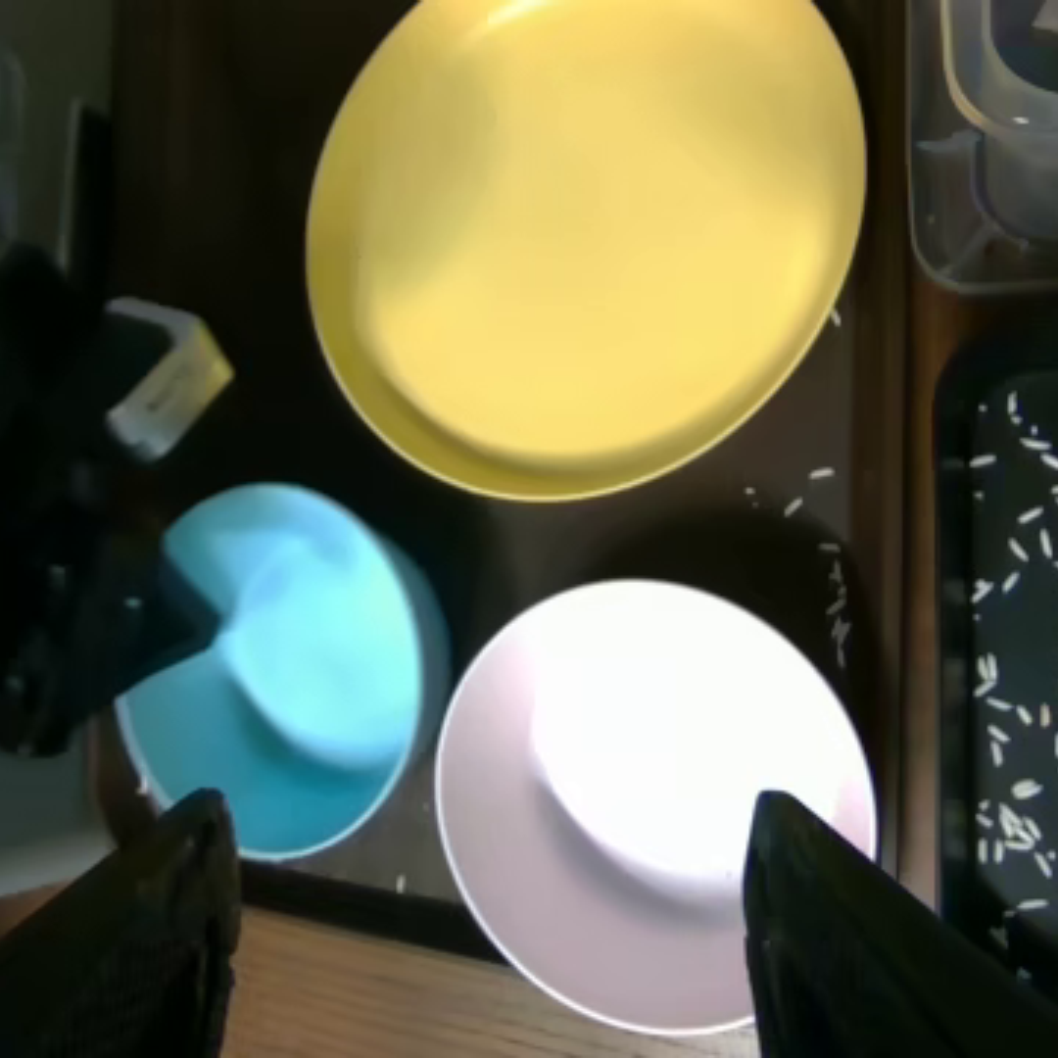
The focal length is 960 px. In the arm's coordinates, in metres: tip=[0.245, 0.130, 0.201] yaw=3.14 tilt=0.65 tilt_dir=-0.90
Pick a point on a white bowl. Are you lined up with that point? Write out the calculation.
White bowl: pixel (642, 709)
Where the gripper would land if it went straight down: (776, 690)
Error right in the picture ≈ -0.043 m
Error up in the picture ≈ -0.009 m
Picture right, in the arm's axes = (cos(yaw), sin(yaw)) = (cos(3.14), sin(3.14)) = (-1.000, 0.002)
Picture up, in the arm's axes = (-sin(yaw), cos(yaw)) = (-0.002, -1.000)
Move = error right × picture right + error up × picture up = -0.043 × (-1.000, 0.002) + (-0.009) × (-0.002, -1.000) = (0.043, 0.009) m
Goal = tip + move = (0.245, 0.130) + (0.043, 0.009) = (0.288, 0.139) m
Distance to move = √(0.043² + 0.009²) = 0.044 m
Lined up (within 0.02 m)? 0.044 ≥ 0.02, so no
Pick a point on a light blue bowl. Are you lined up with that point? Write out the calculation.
Light blue bowl: pixel (289, 721)
Where the gripper would land if it went straight down: (776, 690)
Error right in the picture ≈ -0.181 m
Error up in the picture ≈ -0.021 m
Picture right, in the arm's axes = (cos(yaw), sin(yaw)) = (cos(3.14), sin(3.14)) = (-1.000, 0.002)
Picture up, in the arm's axes = (-sin(yaw), cos(yaw)) = (-0.002, -1.000)
Move = error right × picture right + error up × picture up = -0.181 × (-1.000, 0.002) + (-0.021) × (-0.002, -1.000) = (0.181, 0.021) m
Goal = tip + move = (0.245, 0.130) + (0.181, 0.021) = (0.426, 0.151) m
Distance to move = √(0.181² + 0.021²) = 0.182 m
Lined up (within 0.02 m)? 0.182 ≥ 0.02, so no
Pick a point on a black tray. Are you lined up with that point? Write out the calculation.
Black tray: pixel (1038, 357)
Where the gripper would land if it went straight down: (776, 690)
Error right in the picture ≈ 0.069 m
Error up in the picture ≈ 0.092 m
Picture right, in the arm's axes = (cos(yaw), sin(yaw)) = (cos(3.14), sin(3.14)) = (-1.000, 0.002)
Picture up, in the arm's axes = (-sin(yaw), cos(yaw)) = (-0.002, -1.000)
Move = error right × picture right + error up × picture up = 0.069 × (-1.000, 0.002) + 0.092 × (-0.002, -1.000) = (-0.069, -0.092) m
Goal = tip + move = (0.245, 0.130) + (-0.069, -0.092) = (0.176, 0.038) m
Distance to move = √((-0.069)² + (-0.092)²) = 0.115 m
Lined up (within 0.02 m)? 0.115 ≥ 0.02, so no
